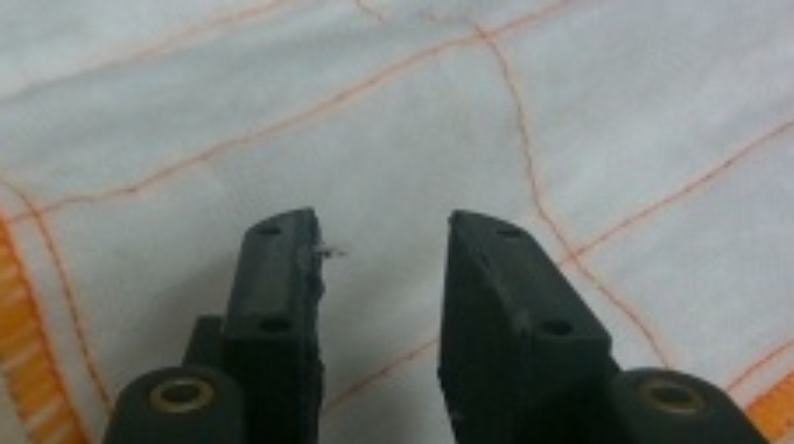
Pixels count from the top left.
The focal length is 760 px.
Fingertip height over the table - 1.5 cm.
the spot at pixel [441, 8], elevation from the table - 0.0 cm.
